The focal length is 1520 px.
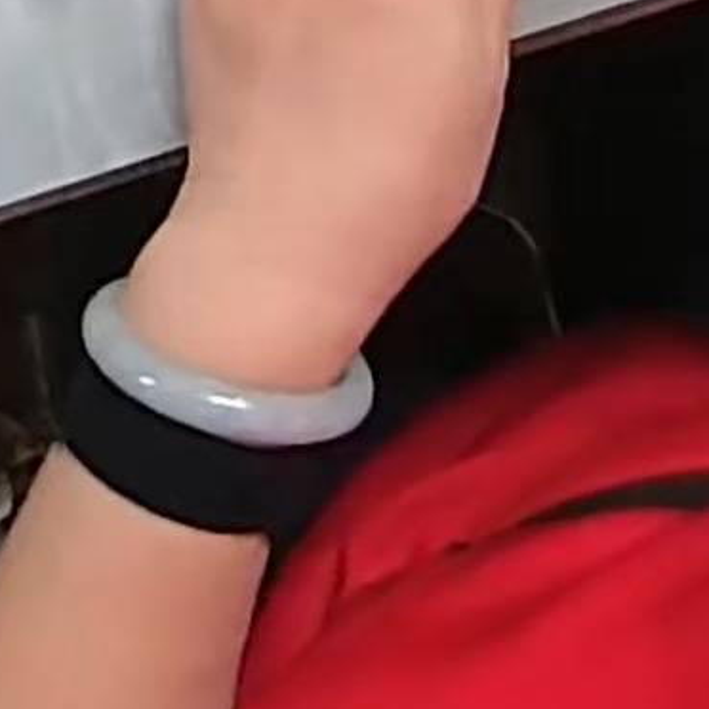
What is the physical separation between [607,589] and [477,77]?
117mm

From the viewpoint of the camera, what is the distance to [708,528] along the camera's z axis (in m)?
0.36

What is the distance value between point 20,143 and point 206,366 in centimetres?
8.9

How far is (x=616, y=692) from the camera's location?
12.14 inches

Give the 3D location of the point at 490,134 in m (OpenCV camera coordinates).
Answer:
(0.030, -0.049, 0.337)

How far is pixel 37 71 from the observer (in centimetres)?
36.9

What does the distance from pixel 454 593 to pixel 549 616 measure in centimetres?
3.1

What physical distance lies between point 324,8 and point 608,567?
0.14 meters

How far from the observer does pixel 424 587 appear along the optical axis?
376mm

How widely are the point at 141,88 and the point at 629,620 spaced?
16.8 cm

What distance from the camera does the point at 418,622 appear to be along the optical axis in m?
0.35

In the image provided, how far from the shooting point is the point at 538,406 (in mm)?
498

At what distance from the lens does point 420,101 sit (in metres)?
0.32

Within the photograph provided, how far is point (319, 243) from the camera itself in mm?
325

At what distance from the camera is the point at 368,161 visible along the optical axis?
0.32 metres

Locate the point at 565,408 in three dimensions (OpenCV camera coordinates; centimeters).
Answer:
(6.7, 1.7, 49.0)

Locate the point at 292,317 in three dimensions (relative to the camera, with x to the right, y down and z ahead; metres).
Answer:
(-0.013, -0.008, 0.326)

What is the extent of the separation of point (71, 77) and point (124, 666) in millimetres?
141
